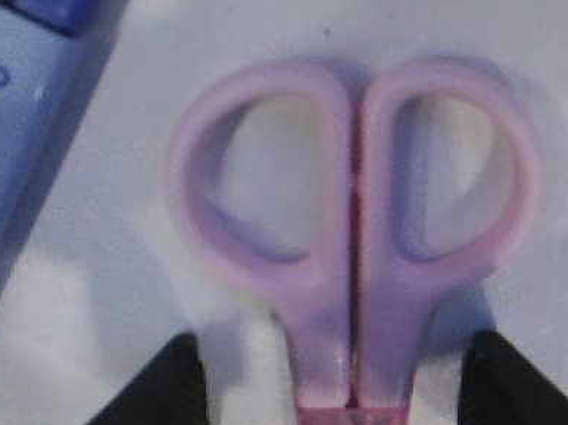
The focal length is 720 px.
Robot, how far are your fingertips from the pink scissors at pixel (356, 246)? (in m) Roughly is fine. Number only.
0.02
